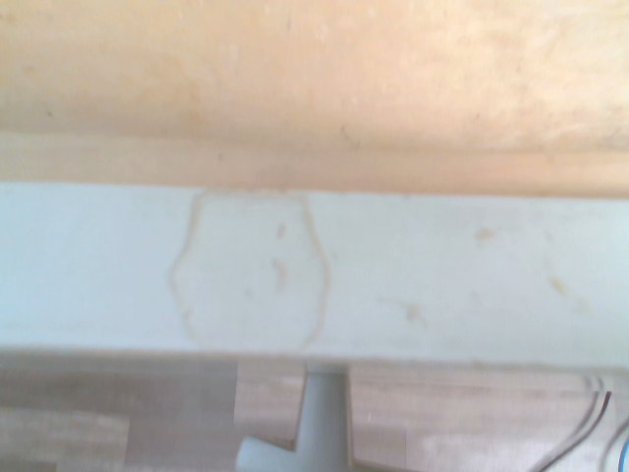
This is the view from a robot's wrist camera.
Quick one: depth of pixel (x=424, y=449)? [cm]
Approximately 83.4 cm.

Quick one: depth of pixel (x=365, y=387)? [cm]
Approximately 85.5 cm.

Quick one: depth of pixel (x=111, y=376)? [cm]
Approximately 86.3 cm.

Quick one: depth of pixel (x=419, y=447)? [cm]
Approximately 83.5 cm.

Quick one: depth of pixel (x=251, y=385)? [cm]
Approximately 85.5 cm.

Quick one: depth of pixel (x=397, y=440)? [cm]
Approximately 83.9 cm.

